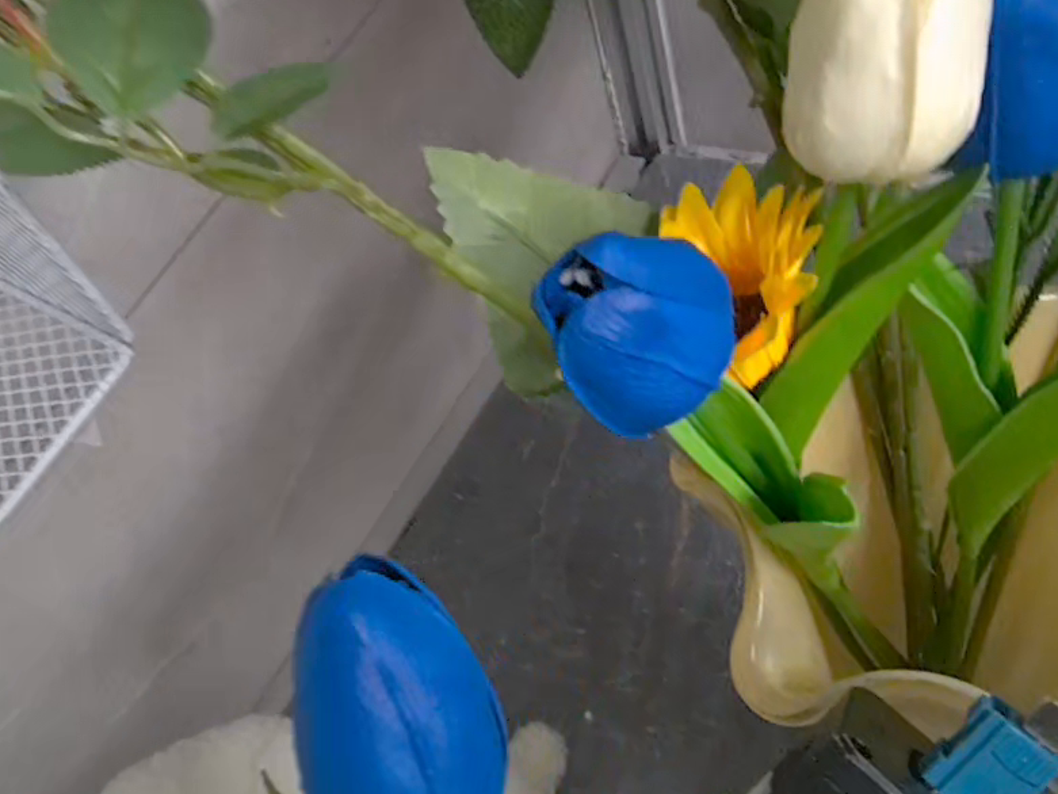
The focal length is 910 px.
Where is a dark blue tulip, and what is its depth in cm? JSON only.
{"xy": [393, 717], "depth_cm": 12.3}
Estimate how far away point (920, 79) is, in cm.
15.8
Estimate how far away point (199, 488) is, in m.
0.503
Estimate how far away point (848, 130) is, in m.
0.168
